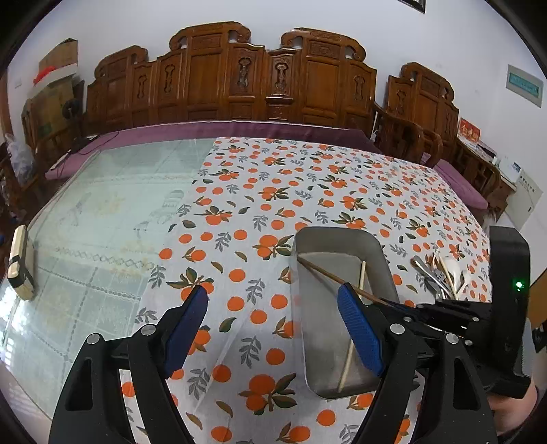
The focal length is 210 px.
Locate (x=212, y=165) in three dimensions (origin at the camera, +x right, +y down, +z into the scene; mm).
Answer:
(-147, -164, 480)

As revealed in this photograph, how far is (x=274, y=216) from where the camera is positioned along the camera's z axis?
0.365 metres

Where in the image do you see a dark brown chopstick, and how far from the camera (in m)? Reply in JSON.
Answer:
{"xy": [325, 273], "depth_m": 0.280}

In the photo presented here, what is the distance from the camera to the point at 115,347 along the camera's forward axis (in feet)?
0.199

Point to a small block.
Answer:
(21, 263)

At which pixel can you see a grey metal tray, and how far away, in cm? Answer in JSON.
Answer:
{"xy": [309, 345], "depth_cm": 21.5}

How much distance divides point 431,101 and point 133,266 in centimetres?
181.2

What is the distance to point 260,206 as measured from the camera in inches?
15.04

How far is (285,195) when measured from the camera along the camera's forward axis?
410mm

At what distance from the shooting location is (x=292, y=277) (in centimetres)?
26.3

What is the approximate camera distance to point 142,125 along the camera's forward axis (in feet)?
3.587

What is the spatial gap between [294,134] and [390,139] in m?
0.498

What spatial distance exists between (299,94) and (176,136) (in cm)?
73.7

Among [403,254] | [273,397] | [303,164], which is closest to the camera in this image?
[273,397]

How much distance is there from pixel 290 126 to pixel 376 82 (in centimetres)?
71.4

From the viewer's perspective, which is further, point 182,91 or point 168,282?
point 182,91

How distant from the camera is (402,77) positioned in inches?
35.78

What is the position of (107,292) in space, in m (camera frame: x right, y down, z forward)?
(-0.248, 0.091, 0.233)

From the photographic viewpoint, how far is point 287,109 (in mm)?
1090

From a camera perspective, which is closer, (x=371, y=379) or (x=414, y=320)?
(x=414, y=320)

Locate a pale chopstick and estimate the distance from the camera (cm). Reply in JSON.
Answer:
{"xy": [347, 362], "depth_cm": 20.0}
